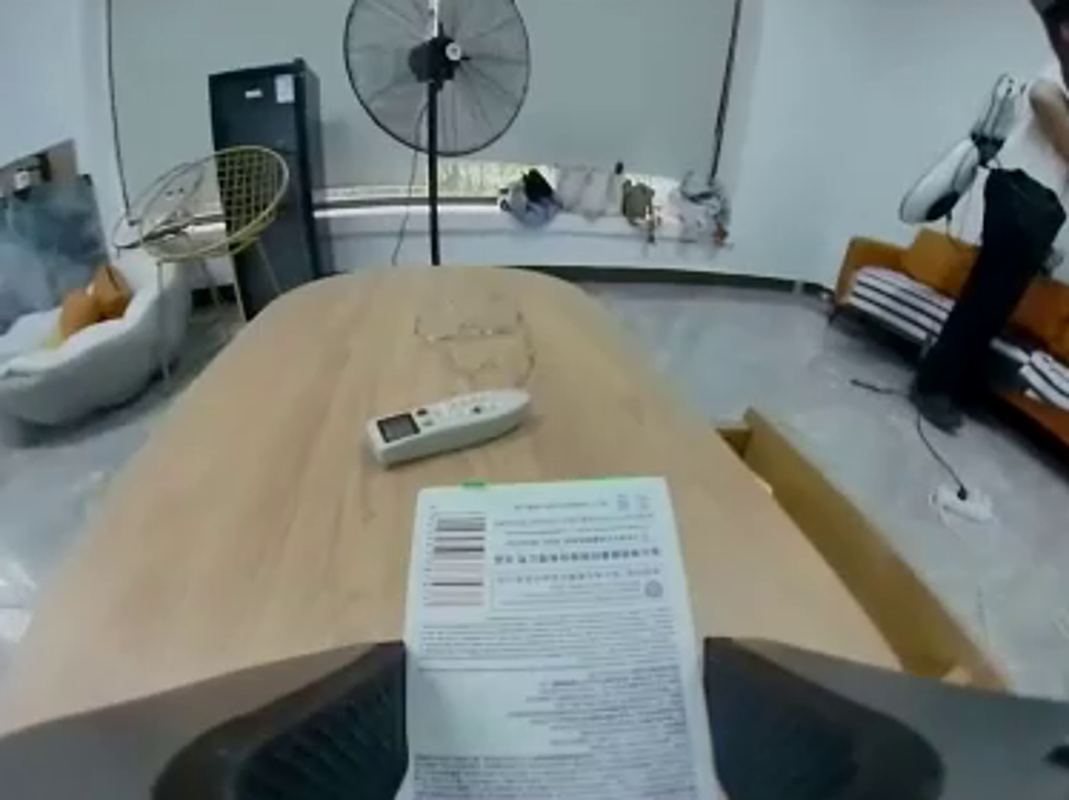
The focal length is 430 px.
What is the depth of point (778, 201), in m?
2.369
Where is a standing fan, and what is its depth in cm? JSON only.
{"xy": [433, 52], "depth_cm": 125.5}
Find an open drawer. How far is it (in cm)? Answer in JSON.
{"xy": [856, 544], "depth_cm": 33.5}
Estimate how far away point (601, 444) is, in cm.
33.9
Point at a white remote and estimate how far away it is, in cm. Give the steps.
Position in the image: (447, 427)
Opposite edges: (369, 447), (529, 403)
Size in pixels = sqrt((529 - 369)**2 + (447 - 403)**2) = 166 px
Real size ~ 12.5 cm
Distance from the camera = focal length * real size / size in pixels = 430 * 12.5 / 166 = 32.4 cm
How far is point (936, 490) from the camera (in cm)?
101.8
